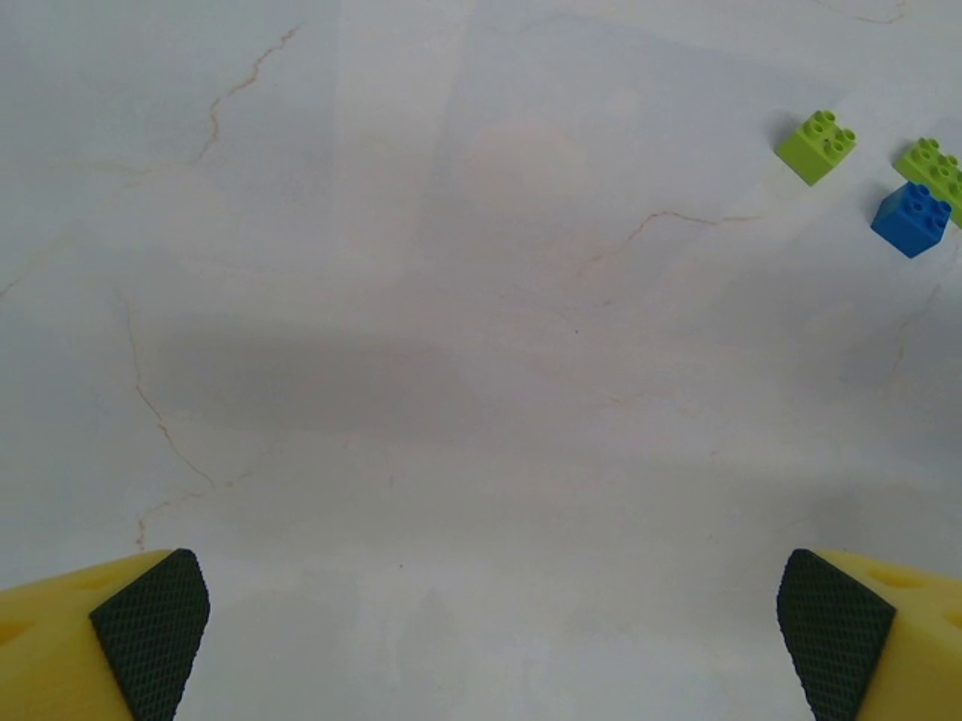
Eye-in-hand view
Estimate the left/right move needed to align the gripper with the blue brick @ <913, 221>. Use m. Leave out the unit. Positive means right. +0.247
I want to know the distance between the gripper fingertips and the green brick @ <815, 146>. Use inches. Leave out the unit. 13.9
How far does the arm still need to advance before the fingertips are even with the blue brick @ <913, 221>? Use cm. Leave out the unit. 27.3
